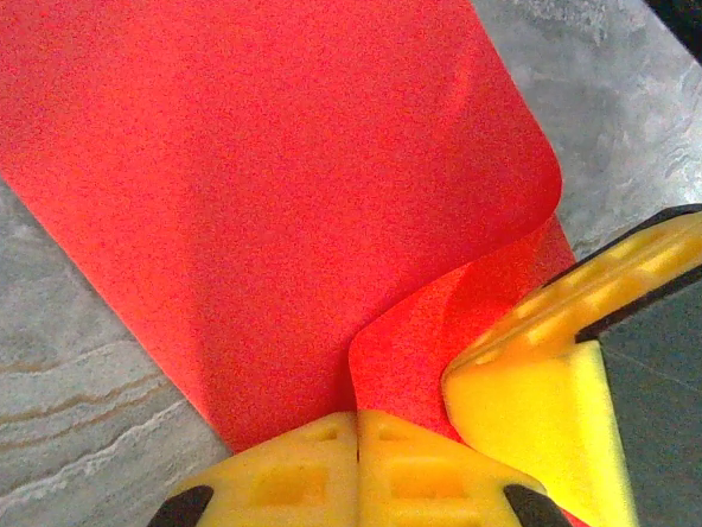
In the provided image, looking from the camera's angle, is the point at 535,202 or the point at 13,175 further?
the point at 535,202

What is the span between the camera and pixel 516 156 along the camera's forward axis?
11.8cm

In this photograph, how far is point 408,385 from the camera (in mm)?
101

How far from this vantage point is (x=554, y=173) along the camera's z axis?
125 millimetres

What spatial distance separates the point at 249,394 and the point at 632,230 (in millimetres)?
94

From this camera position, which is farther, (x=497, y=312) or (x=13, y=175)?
(x=497, y=312)

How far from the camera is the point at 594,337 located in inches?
2.86

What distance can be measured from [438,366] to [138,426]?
6.2 cm

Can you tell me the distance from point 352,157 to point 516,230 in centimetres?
4.9

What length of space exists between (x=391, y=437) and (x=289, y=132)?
5.8 centimetres

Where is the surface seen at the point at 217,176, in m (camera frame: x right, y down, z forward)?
(-0.023, -0.015, 0.081)

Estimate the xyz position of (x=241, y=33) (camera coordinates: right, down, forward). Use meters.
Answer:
(-0.020, -0.041, 0.083)

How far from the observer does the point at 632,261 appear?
3.58 inches

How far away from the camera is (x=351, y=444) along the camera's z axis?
0.246 feet

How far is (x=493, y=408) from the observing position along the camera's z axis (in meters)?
0.091

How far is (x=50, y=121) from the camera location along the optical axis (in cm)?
6.9

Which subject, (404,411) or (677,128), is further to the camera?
(677,128)

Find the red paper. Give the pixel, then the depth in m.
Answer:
[260,156], 0.085 m
